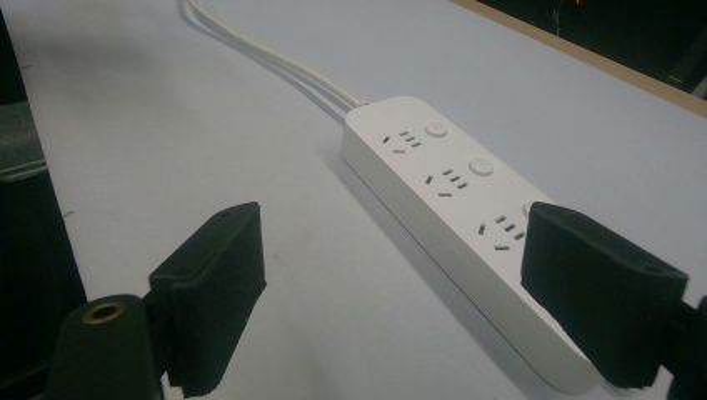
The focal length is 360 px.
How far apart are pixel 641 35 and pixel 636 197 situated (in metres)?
1.715

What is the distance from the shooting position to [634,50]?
5.036 feet

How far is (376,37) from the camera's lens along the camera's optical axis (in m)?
0.410

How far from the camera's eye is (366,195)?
23.8 centimetres

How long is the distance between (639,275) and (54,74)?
0.404 m

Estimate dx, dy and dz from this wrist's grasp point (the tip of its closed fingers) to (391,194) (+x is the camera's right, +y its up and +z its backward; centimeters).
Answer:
(1.4, 1.0, -10.9)

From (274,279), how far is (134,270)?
0.072 m

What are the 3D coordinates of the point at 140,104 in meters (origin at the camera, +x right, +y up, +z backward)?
(-0.168, 0.076, -0.285)

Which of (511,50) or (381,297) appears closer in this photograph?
(381,297)

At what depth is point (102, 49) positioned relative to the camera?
33.9cm

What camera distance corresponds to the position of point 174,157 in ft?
0.813

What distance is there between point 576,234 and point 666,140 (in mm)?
331

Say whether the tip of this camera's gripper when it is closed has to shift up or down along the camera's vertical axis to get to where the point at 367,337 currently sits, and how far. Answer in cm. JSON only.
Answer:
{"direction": "down", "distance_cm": 6.0}

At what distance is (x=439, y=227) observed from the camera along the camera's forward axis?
0.630 ft

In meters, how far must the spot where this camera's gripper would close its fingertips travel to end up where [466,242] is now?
0.083

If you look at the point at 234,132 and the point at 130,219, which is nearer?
the point at 130,219

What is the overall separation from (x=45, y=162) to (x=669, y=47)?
1963 mm

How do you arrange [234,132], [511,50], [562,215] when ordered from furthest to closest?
[511,50], [234,132], [562,215]

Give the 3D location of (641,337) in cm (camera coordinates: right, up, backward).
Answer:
(5.3, -2.6, -6.7)

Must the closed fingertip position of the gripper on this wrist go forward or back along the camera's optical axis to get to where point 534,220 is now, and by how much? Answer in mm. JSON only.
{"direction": "back", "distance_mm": 21}

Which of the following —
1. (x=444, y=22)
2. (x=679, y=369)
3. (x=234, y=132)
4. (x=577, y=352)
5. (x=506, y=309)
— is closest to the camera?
(x=679, y=369)

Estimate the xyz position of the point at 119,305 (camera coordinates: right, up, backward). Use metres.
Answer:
(-0.040, -0.018, -0.061)

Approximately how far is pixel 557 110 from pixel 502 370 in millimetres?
261

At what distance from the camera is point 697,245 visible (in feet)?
0.766

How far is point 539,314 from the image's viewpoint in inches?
6.10

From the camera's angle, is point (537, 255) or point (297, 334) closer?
point (537, 255)

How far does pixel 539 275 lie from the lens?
0.298 feet
